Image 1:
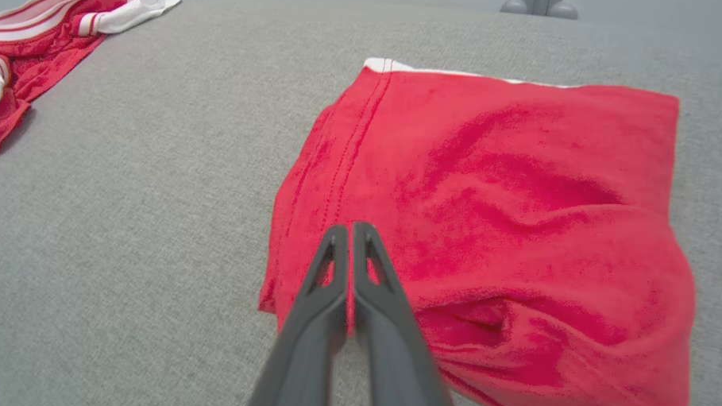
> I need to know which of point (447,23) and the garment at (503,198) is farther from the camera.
point (447,23)
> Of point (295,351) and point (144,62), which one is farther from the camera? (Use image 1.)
point (144,62)
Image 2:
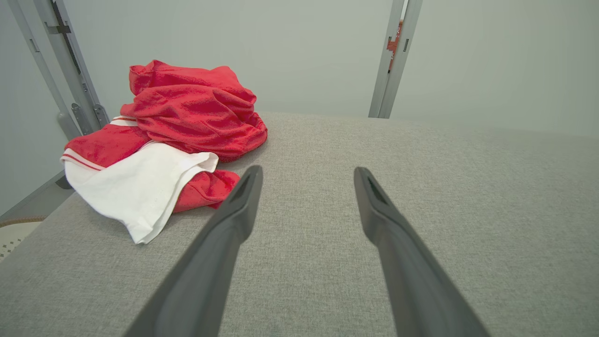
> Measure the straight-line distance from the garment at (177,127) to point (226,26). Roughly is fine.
56 centimeters
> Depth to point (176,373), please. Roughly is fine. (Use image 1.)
18 centimeters
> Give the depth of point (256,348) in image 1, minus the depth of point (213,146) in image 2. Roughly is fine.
-9 centimeters
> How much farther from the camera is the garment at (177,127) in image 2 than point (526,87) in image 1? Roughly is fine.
6 centimeters
